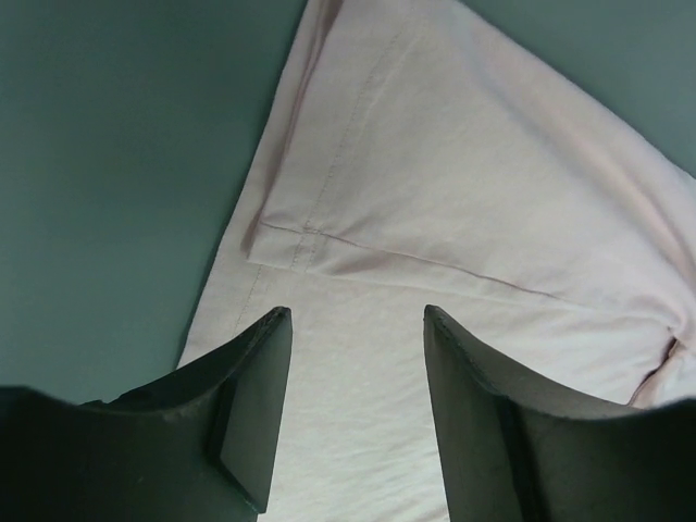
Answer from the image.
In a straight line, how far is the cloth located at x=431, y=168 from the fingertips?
7.6 centimeters
